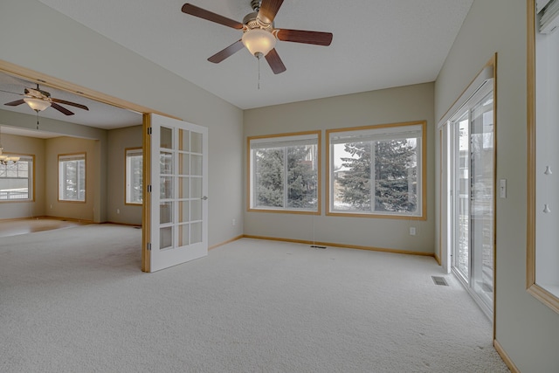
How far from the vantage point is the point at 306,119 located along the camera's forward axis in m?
4.85

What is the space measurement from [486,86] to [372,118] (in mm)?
2283

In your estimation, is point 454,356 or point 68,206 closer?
point 454,356

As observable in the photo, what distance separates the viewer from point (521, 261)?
146cm

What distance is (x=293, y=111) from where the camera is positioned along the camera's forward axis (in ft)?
16.3

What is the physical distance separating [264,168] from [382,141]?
2377 mm

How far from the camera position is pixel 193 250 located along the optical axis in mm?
3867

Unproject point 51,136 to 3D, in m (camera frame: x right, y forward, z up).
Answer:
(-7.51, 8.20, 1.64)

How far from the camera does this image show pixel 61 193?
827 centimetres

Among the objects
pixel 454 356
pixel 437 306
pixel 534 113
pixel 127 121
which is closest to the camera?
pixel 534 113

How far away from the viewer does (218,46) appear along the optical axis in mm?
2982

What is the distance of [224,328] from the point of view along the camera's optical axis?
2002 millimetres

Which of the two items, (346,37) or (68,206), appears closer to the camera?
(346,37)

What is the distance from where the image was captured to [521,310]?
144 cm

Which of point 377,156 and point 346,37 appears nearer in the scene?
point 346,37

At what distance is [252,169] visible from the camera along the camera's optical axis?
5.40m

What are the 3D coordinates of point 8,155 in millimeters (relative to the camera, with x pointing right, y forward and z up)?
(-8240, 7570, 929)

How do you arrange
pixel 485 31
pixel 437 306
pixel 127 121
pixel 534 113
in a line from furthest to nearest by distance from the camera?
pixel 127 121 → pixel 437 306 → pixel 485 31 → pixel 534 113

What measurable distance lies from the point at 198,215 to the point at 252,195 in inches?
62.1

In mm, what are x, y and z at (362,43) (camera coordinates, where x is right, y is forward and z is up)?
(966, 2885, 1659)

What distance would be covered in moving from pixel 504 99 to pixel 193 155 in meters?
3.65

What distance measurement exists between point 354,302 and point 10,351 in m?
2.67

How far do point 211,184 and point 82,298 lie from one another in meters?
2.38
